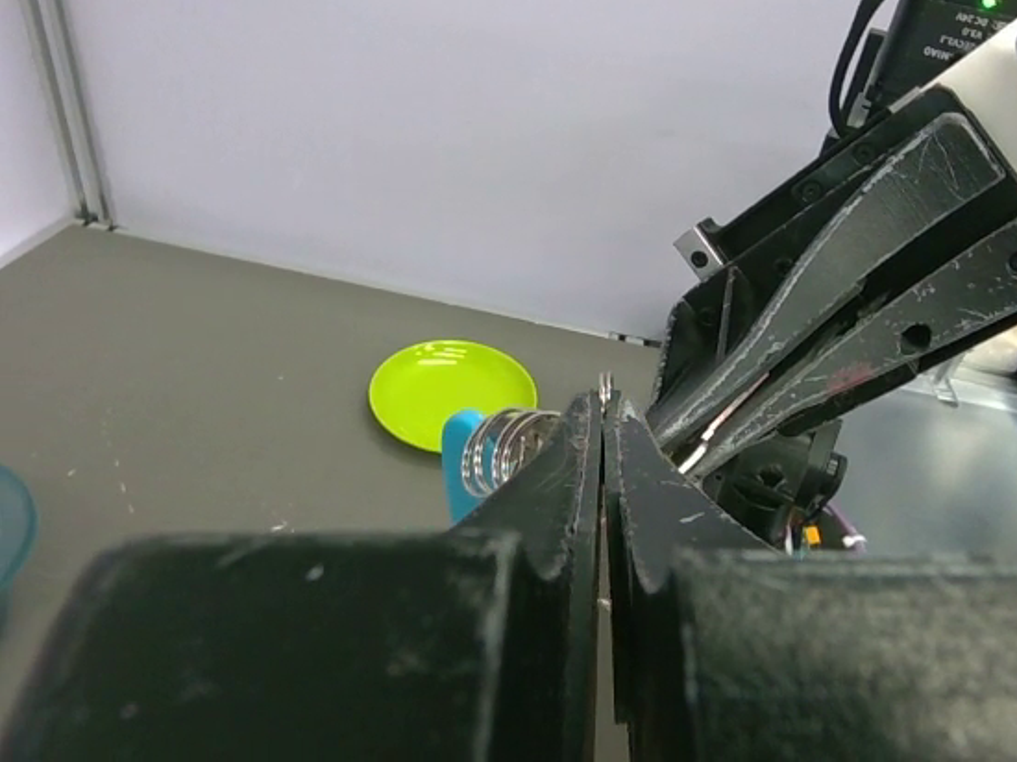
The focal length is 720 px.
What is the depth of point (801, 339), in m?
0.18
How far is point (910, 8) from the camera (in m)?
0.25
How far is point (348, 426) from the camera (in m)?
0.63
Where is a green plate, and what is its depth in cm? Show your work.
Pixel: (439, 378)
Edges: (377, 421), (511, 358)
Apparent size = sqrt((511 - 377)**2 + (421 - 358)**2) = 148 px
Real size ~ 14.5 cm
Distance from the camera = focal length * real size / apparent size = 720 * 14.5 / 148 = 70.5 cm
